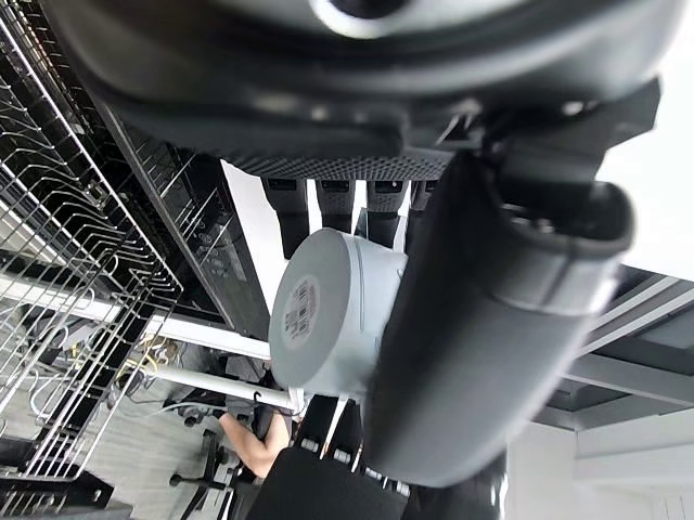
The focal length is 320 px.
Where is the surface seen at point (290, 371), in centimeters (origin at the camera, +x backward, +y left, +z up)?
(-10.7, 2.4, -3.2)

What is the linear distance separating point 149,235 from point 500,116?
0.56 meters

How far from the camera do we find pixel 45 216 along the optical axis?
0.42 meters

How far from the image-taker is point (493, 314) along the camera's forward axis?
0.147ft

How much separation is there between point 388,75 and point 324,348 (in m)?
0.07

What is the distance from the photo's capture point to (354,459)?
190mm

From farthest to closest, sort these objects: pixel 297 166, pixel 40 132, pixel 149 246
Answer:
pixel 149 246 > pixel 40 132 > pixel 297 166

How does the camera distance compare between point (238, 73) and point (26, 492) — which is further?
point (26, 492)

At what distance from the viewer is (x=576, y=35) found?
0.04 metres

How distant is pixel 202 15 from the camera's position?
37 mm

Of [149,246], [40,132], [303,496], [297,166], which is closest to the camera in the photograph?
[297,166]

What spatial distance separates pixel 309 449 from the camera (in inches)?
7.28

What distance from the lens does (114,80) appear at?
45 millimetres

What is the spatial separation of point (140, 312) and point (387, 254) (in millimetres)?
636

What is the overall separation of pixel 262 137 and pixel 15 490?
0.57 meters

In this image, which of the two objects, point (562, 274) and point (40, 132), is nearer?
point (562, 274)

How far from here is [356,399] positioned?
0.331ft

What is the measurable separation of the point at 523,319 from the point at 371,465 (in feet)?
0.17

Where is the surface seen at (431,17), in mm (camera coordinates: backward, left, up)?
(-37, -8, 29)

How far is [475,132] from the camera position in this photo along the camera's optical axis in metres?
0.05

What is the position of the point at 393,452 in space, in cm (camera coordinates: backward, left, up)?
(-6.6, -0.6, -3.6)

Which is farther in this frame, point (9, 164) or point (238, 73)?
point (9, 164)
